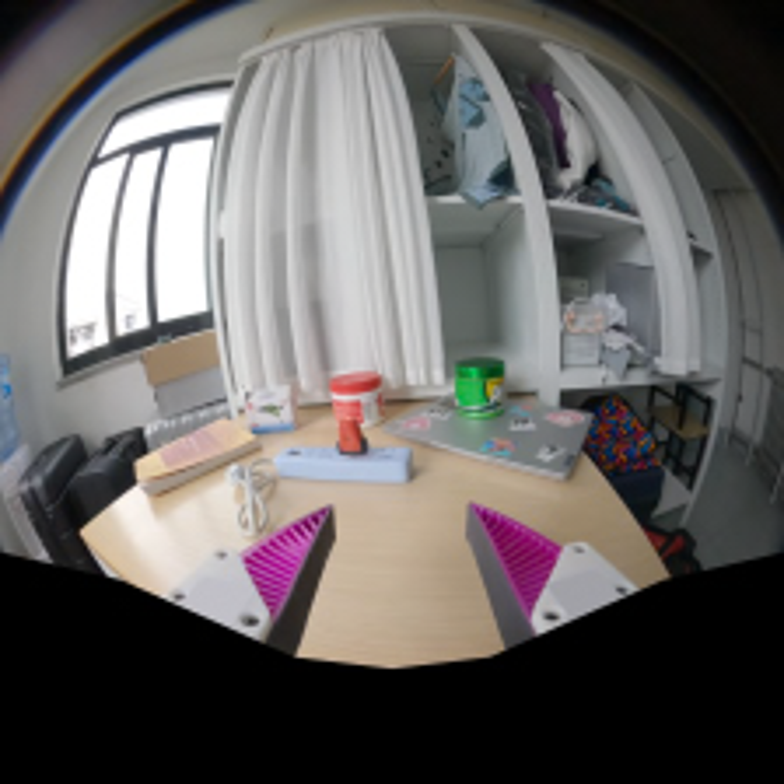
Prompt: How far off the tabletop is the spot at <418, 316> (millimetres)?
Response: The spot at <418, 316> is 187 mm above the tabletop.

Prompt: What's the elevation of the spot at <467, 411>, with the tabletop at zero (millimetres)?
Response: Relative to the tabletop, the height of the spot at <467, 411> is 27 mm.

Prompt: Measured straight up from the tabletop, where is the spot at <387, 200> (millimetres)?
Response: Relative to the tabletop, the height of the spot at <387, 200> is 437 mm.

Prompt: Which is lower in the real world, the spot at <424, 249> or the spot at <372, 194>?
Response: The one that's lower is the spot at <424, 249>.

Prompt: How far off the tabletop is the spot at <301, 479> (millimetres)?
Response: The spot at <301, 479> is 0 mm above the tabletop.

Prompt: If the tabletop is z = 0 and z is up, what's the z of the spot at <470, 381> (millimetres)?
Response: The spot at <470, 381> is 80 mm above the tabletop.

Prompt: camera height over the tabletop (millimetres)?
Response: The camera is 212 mm above the tabletop.

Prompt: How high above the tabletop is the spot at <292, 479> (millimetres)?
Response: The spot at <292, 479> is 0 mm above the tabletop.

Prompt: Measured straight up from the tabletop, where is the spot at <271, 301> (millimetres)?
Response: Measured up from the tabletop, the spot at <271, 301> is at 262 mm.

